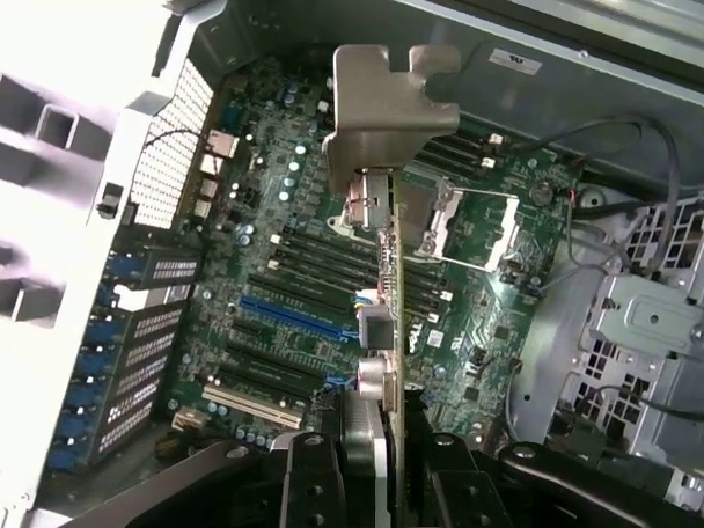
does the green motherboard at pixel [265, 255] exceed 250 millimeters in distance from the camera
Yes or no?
Yes.
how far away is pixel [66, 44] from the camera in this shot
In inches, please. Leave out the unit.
15.8
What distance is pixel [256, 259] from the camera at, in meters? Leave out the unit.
0.386
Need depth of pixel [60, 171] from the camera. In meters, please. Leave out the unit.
0.397
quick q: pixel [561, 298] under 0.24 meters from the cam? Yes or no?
No.
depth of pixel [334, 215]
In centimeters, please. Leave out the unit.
38.7
